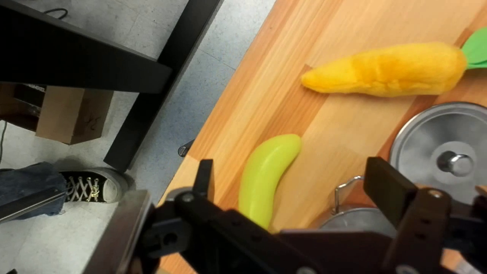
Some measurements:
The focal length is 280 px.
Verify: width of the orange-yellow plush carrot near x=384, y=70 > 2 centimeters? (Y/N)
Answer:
Y
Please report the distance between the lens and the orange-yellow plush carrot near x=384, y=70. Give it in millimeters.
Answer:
192 millimeters
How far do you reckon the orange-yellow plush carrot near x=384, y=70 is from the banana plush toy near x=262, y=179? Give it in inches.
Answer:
5 inches
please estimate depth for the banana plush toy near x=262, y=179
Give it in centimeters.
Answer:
22 centimeters
